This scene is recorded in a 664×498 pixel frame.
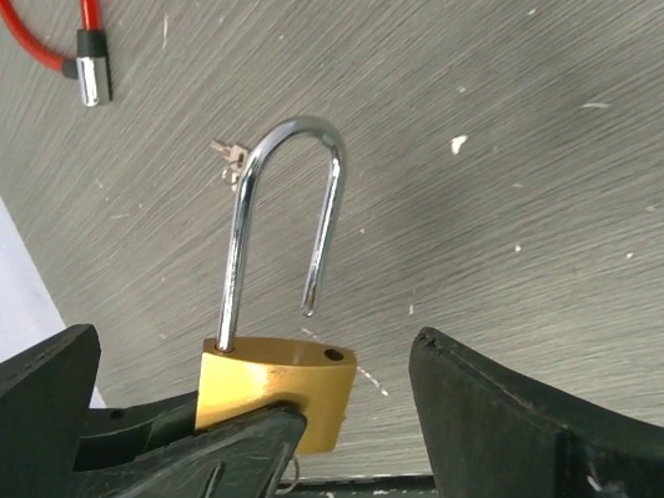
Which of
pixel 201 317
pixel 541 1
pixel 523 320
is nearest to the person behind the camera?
pixel 541 1

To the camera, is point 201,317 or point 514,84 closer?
point 514,84

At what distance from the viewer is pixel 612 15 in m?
0.244

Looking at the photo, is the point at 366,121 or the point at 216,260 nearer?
the point at 366,121

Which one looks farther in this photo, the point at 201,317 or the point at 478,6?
the point at 201,317

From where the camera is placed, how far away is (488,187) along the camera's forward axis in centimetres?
29.6

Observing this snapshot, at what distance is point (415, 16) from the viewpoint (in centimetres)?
29.0

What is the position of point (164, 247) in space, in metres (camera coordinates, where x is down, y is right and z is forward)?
(-0.001, -0.155, 0.482)

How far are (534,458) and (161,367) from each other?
0.523m

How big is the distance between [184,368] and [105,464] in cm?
32.5

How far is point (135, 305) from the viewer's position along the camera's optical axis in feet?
1.789

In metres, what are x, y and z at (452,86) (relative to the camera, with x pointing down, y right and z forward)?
(-0.083, 0.060, 0.290)

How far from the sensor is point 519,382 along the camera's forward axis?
0.350ft

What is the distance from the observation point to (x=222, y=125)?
39.3 centimetres

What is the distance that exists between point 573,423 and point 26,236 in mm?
718

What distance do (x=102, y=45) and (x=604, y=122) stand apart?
374mm

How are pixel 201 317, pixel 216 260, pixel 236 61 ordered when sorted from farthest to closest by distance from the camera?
pixel 201 317
pixel 216 260
pixel 236 61

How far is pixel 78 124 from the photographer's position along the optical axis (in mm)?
504

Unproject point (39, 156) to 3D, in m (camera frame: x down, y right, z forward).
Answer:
(-0.105, -0.328, 0.573)

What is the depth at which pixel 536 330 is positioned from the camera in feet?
0.997

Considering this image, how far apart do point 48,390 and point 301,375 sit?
0.312ft

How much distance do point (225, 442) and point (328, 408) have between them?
40mm

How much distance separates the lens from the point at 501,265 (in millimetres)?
304
